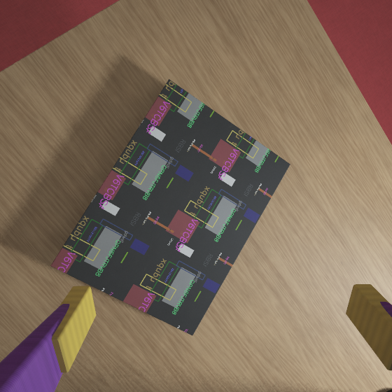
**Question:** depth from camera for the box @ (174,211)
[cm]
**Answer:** about 26.2 cm

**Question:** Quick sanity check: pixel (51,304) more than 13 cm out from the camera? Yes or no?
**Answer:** yes

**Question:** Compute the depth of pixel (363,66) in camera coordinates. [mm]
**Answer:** about 1304 mm

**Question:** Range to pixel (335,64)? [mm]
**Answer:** about 324 mm

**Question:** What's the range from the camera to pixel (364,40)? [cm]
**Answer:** about 130.0 cm

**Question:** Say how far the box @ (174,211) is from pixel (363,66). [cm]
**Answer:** about 159.1 cm

